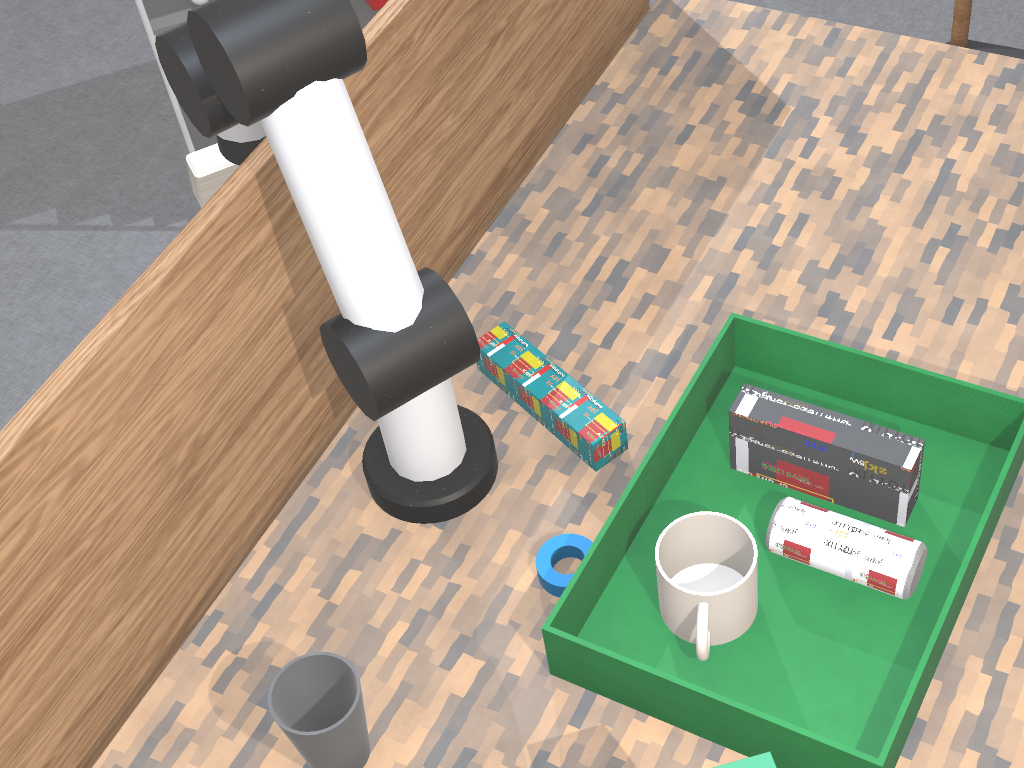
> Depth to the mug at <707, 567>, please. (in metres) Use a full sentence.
The camera's distance to the mug at <707, 567> comes out to 1.42 m.
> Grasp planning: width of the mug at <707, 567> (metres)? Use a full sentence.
The breadth of the mug at <707, 567> is about 0.09 m.
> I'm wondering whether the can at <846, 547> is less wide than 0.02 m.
no
